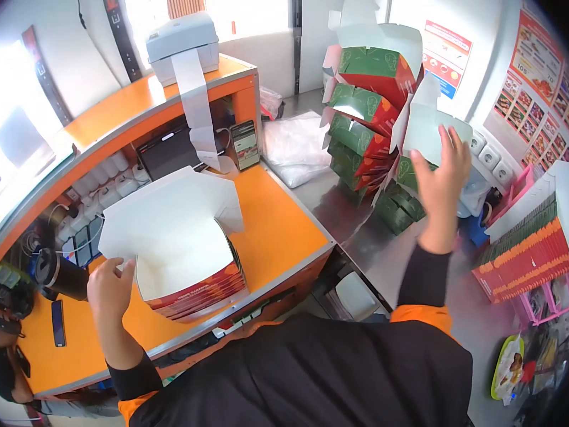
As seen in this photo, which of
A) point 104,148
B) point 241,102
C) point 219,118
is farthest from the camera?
point 219,118

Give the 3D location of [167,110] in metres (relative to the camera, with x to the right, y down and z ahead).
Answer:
(-0.253, -0.230, 0.395)

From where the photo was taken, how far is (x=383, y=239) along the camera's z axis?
626 millimetres

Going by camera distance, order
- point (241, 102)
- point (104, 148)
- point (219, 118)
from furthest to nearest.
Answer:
1. point (219, 118)
2. point (241, 102)
3. point (104, 148)

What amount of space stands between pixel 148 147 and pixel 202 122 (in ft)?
0.76

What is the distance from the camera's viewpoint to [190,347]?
1086mm

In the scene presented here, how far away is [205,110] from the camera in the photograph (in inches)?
17.88

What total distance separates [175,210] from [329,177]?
0.53 metres

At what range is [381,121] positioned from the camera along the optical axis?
1.202 ft

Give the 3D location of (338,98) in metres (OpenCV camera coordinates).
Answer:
(0.113, -0.233, 0.392)

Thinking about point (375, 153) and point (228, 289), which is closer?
point (228, 289)

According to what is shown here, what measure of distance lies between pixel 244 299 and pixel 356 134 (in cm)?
44.1

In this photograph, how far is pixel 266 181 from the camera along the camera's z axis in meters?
0.72

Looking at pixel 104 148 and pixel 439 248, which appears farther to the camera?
pixel 104 148

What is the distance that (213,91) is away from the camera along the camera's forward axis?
43.3 cm

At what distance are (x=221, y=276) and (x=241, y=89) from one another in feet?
1.44

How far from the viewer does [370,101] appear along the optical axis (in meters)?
0.34

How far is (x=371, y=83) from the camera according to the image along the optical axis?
32.7 cm

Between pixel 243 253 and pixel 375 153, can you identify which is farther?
pixel 243 253

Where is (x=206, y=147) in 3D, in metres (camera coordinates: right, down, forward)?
(-0.202, -0.174, 0.530)

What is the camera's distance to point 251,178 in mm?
688

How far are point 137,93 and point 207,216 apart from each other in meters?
0.55

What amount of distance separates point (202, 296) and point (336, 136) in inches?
17.38
